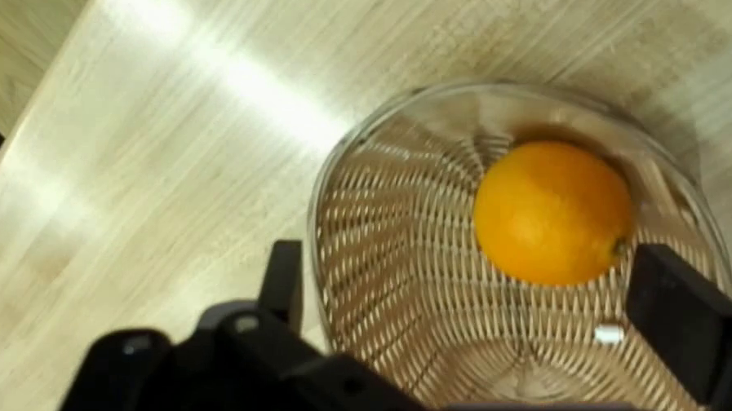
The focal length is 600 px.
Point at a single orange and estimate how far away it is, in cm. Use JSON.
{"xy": [552, 213], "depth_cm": 20.5}
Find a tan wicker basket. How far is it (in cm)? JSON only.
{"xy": [389, 232], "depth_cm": 27.3}
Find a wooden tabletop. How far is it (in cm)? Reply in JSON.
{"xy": [201, 150], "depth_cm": 31.9}
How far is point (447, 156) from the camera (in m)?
0.261
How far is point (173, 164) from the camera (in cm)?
32.9
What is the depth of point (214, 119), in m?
0.307
